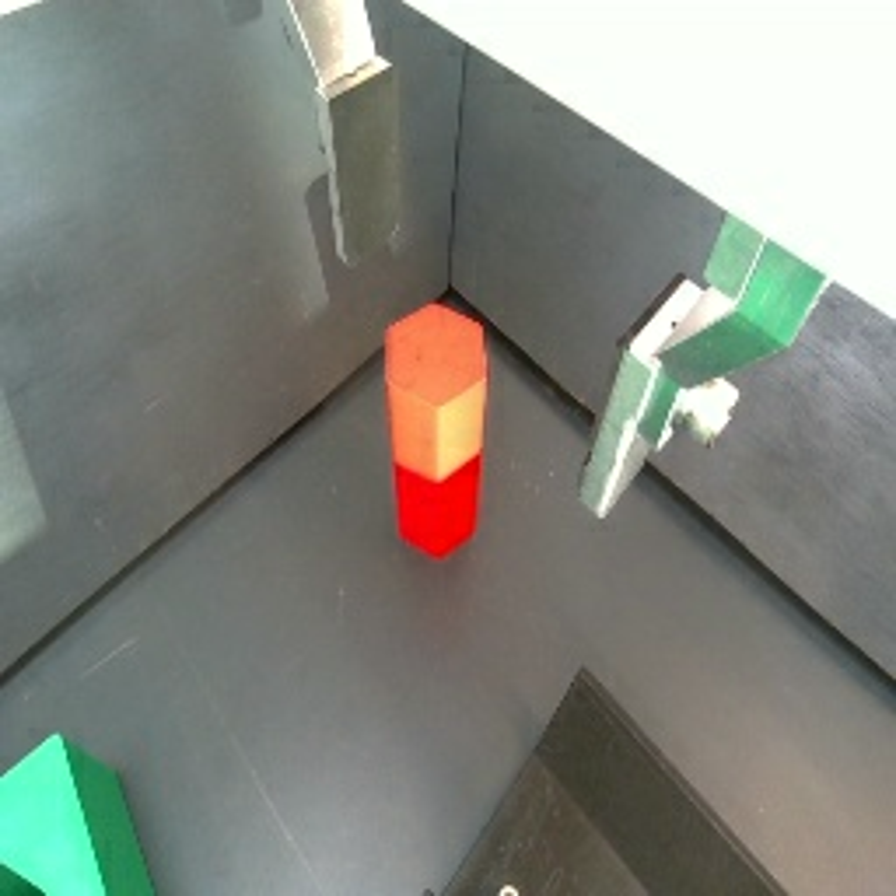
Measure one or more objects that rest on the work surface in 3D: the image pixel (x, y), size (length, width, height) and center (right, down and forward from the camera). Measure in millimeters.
1. red hexagonal prism: [435, 358]; [48, 44, 100]; [-6, 0, 288] mm

